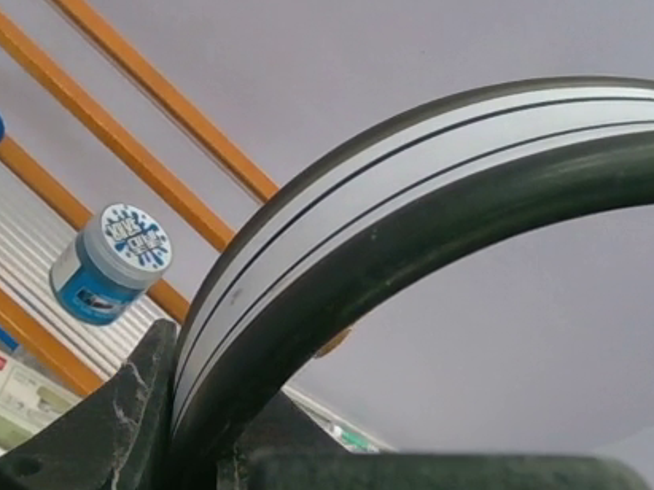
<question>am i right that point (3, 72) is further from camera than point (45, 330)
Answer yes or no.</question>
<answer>yes</answer>
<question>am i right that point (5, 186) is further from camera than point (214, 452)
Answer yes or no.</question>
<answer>yes</answer>
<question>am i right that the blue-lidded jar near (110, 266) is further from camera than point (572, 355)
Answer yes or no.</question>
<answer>no</answer>
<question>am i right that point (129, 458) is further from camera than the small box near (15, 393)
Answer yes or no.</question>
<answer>no</answer>
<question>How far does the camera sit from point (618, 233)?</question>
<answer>It's about 73.2 cm away.</answer>
